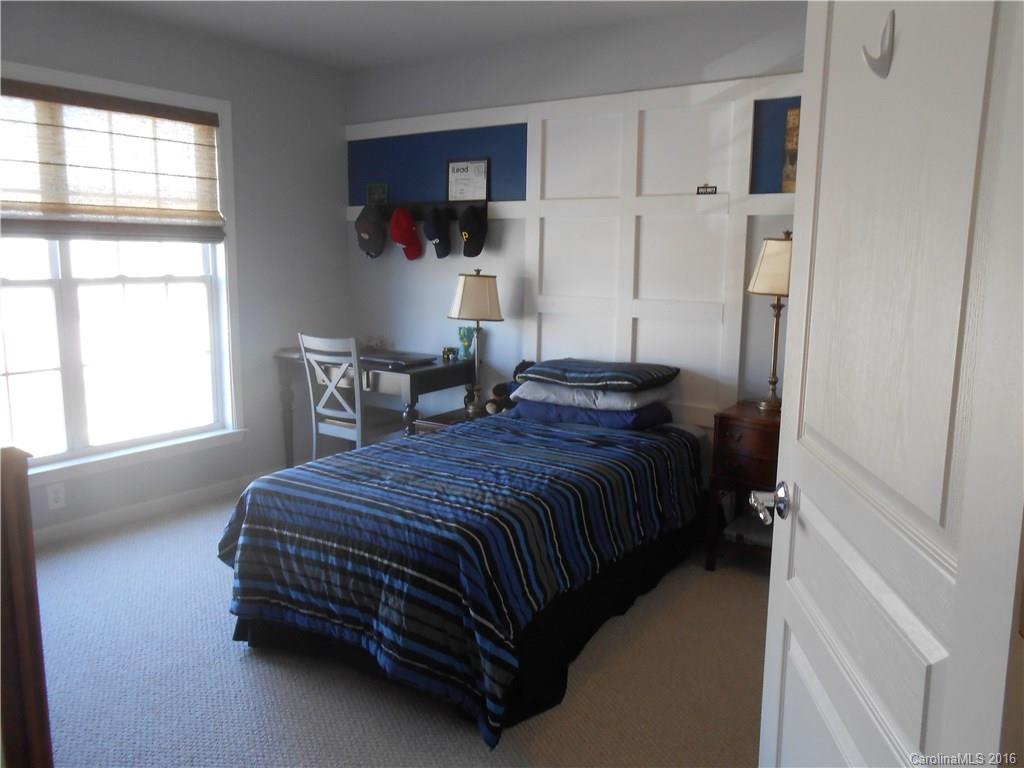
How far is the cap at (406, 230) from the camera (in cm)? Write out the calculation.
Opposite edges: (396, 207), (414, 260)
Actual size: about 32.4 cm
Size in pixels = sqrt((414 - 396)^2 + (260 - 207)^2) = 56 px
Focal length: about 770 px
Depth = focal length * actual size / size in pixels = 770 * 32.4 / 56 = 445.5 cm
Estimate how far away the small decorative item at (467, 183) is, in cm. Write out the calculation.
Opposite edges: (467, 160), (467, 202)
Actual size: about 23.0 cm
Size in pixels = 202 - 160 = 42 px
Depth = focal length * actual size / size in pixels = 770 * 23.0 / 42 = 421.7 cm
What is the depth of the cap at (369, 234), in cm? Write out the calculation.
Opposite edges: (370, 203), (372, 258)
Actual size: about 33.2 cm
Size in pixels = sqrt((372 - 370)^2 + (258 - 203)^2) = 55 px
Depth = focal length * actual size / size in pixels = 770 * 33.2 / 55 = 464.8 cm
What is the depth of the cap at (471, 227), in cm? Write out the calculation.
Opposite edges: (473, 203), (473, 257)
Actual size: about 28.7 cm
Size in pixels = 257 - 203 = 54 px
Depth = focal length * actual size / size in pixels = 770 * 28.7 / 54 = 409.2 cm
